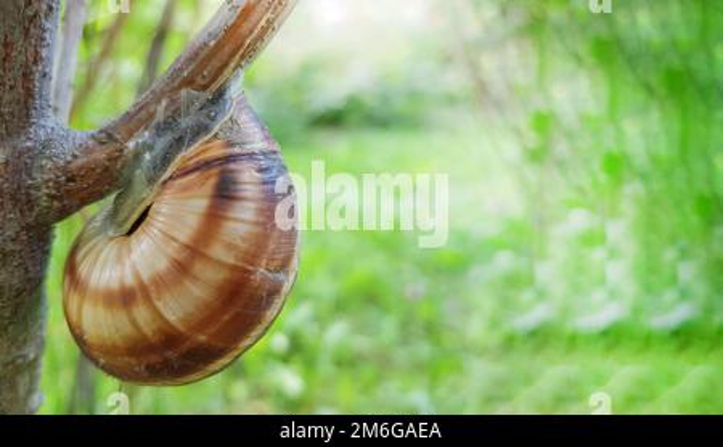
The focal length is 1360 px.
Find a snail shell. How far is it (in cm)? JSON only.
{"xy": [188, 264], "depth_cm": 16.9}
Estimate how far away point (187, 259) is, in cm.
16.9
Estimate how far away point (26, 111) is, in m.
0.170
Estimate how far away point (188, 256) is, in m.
0.169
